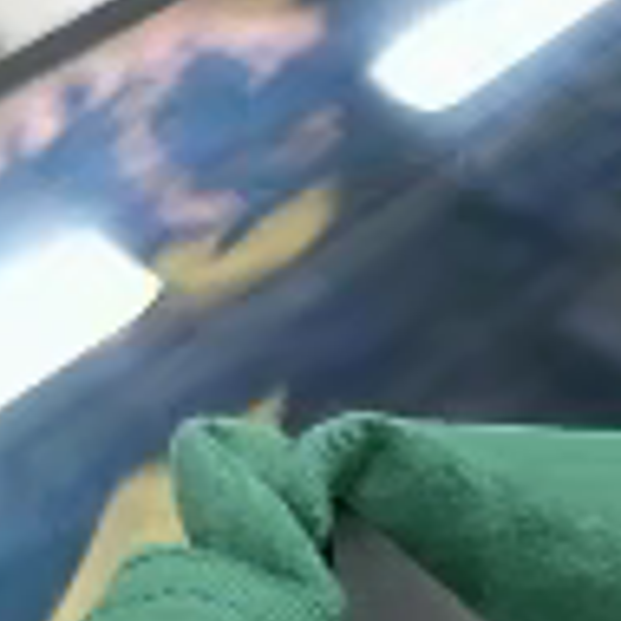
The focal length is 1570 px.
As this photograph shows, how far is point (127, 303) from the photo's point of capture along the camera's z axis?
101.4cm

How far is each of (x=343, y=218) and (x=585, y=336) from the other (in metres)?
0.191

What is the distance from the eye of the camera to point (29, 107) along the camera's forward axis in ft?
3.855

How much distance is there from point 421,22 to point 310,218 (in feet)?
0.778

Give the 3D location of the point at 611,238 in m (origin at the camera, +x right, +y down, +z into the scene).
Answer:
(0.196, -0.047, 1.023)

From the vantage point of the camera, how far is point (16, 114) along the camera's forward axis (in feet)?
3.837

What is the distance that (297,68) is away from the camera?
3.881ft

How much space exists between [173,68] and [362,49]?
0.475ft

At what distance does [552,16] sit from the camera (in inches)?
47.49

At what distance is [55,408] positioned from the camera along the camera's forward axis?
954 mm

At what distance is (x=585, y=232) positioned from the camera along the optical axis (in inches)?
40.52

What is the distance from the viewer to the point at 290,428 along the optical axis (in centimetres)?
92.4

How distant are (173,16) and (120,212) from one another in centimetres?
23.8

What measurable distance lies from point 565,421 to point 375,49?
15.49 inches

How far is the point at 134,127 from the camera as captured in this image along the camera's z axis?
1.147 metres

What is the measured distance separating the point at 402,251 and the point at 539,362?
132 mm

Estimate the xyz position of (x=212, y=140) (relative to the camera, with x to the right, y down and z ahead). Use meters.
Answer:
(-0.070, -0.122, 1.128)

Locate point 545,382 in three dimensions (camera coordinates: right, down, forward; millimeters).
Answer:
(140, 43, 936)
